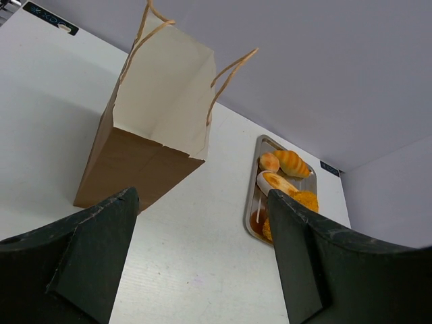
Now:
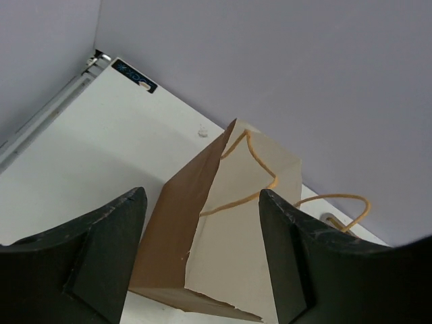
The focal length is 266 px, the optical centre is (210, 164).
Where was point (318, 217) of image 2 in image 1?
[256, 139]
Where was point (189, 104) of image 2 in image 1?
[115, 46]
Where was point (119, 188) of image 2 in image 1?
[55, 121]
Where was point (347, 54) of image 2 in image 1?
out of view
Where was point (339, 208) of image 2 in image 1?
[274, 132]
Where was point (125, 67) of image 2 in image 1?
[39, 9]
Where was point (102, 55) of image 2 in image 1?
[11, 0]
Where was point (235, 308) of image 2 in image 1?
[162, 145]
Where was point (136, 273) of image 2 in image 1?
[84, 182]
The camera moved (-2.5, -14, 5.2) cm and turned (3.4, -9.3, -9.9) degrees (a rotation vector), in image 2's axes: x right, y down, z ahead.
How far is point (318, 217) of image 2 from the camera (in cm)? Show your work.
Match in image 1: (256, 139)
Lens distortion: small
Without the rotation = (256, 139) rotated by (-3.4, 9.3, 9.9) degrees = (304, 167)
Disparity in y = 167 - 217 = -50 px
Pixels from centre = 167 - 164 = 3 px
Depth = (focal length * move down - pixels from centre * move ahead) / disparity = (266 * (-14) - 3 * 5.2) / (-50) = (-3724 - 15.6) / (-50) = -3739.6 / (-50) = 74.8 cm
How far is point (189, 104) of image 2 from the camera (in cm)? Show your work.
Match in image 1: (115, 46)
Lens distortion: small
Without the rotation = (115, 46) rotated by (-3.4, 9.3, 9.9) degrees = (182, 58)
Disparity in y = 58 - 104 = -46 px
Pixels from centre = 58 - 164 = -106 px
Depth = (focal length * move down - pixels from centre * move ahead) / disparity = (266 * (-14) - (-106) * 5.2) / (-46) = (-3724 - (-551.2)) / (-46) = -3172.8 / (-46) = 69.0 cm
